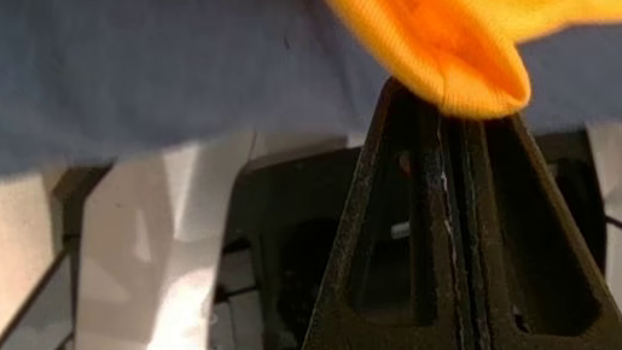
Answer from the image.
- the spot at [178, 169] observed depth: 48.6 centimeters.
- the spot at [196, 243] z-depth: 50.3 centimeters.
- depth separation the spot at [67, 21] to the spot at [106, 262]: 37.5 centimeters.
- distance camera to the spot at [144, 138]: 16.7 centimeters.
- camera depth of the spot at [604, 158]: 59.5 centimeters.
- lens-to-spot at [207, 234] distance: 50.3 centimeters.
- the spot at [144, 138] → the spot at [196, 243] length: 34.1 centimeters.
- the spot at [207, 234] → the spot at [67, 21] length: 38.1 centimeters.
